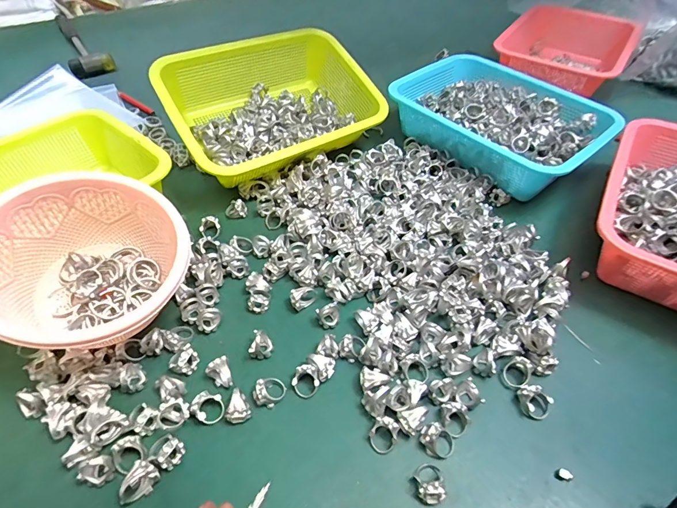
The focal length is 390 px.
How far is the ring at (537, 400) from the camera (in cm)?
31.9
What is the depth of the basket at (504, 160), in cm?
53.0
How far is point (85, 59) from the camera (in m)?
0.747
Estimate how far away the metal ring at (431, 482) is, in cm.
28.0
